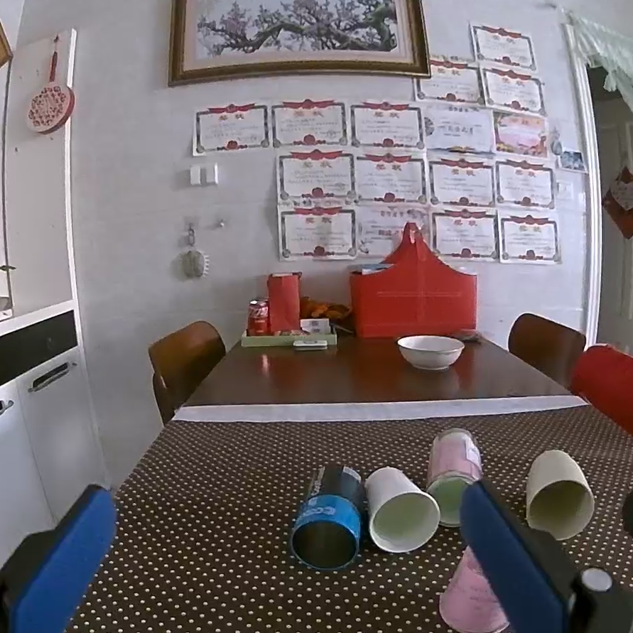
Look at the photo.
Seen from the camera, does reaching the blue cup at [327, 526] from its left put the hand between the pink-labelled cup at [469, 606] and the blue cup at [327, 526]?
no
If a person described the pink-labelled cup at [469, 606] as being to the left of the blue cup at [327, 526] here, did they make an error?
yes
